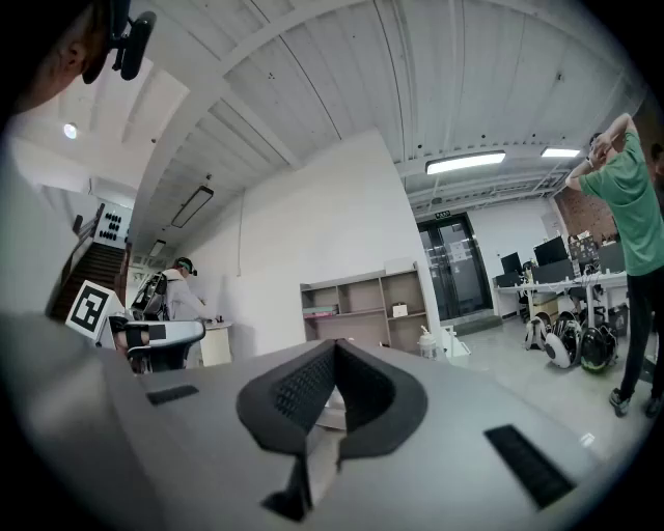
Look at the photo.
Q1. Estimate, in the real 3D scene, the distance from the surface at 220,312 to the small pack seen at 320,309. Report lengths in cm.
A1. around 165 centimetres

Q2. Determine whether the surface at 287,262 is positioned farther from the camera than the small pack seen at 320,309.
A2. yes

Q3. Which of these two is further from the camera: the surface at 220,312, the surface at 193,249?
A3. the surface at 193,249

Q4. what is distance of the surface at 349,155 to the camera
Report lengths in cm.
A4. around 145 centimetres

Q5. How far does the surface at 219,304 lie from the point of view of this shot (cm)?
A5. around 183 centimetres

